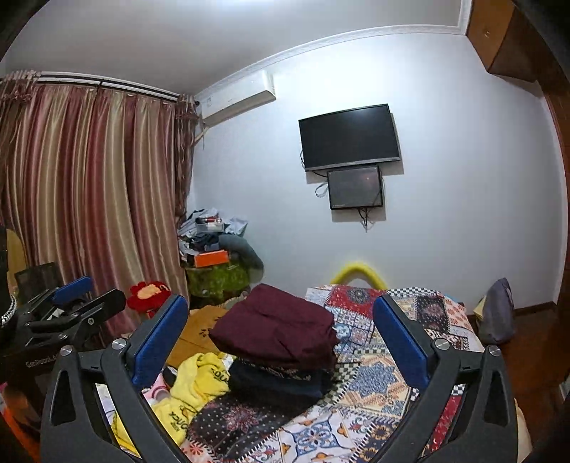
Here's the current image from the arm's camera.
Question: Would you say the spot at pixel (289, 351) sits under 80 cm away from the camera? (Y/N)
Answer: Y

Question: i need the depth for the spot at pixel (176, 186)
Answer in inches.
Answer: 80.2

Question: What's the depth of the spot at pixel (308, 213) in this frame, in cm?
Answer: 171.5

